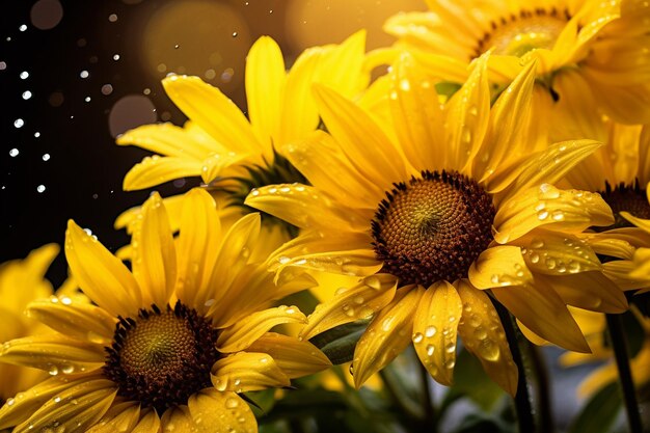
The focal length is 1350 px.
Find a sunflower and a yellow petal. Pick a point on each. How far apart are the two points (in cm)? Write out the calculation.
Sunflower: pixel (442, 225), depth ≈ 44.6 cm
Yellow petal: pixel (196, 247), depth ≈ 45.7 cm
Gap across the image ≈ 8.3 cm
Depth gap = 45.7 - 44.6 = 1.1 cm
Straight-line distance = √(gap across the image² + depth gap²) = √(8.3² + 1.1²) = 8.4 cm
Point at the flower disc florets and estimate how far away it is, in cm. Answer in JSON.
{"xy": [433, 227], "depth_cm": 44.7}
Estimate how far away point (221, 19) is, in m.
0.545
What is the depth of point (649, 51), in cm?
47.5
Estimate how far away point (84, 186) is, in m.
0.528
